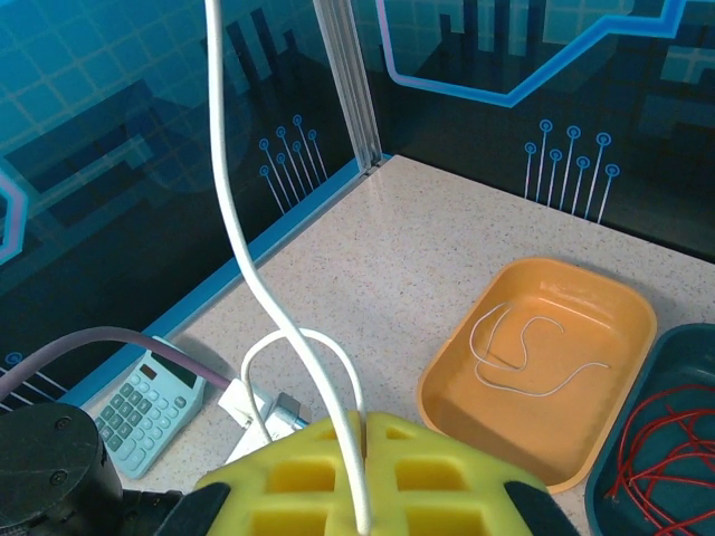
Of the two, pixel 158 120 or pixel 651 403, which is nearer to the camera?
pixel 651 403

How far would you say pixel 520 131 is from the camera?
60.0 cm

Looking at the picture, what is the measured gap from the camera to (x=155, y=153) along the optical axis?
0.574m

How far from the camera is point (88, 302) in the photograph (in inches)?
23.31

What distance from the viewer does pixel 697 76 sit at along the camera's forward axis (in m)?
0.422

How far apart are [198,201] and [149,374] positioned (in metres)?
0.255

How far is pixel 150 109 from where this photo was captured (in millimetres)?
546

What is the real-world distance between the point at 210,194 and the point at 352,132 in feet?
0.962

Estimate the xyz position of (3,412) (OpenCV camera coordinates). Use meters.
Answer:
(-0.466, 0.184, 0.568)

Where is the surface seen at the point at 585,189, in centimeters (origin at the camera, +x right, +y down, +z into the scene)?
(30.5, -11.2, 58.5)

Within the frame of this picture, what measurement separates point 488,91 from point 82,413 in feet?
1.926

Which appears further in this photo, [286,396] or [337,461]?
[286,396]

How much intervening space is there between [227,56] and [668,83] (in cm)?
52.5

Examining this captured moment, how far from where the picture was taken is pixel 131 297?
63.6cm

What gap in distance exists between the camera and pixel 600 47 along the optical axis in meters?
0.464

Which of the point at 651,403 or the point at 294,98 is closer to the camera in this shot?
the point at 651,403

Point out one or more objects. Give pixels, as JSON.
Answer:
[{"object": "pale cable", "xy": [537, 393]}]

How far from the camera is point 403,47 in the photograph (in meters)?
0.646
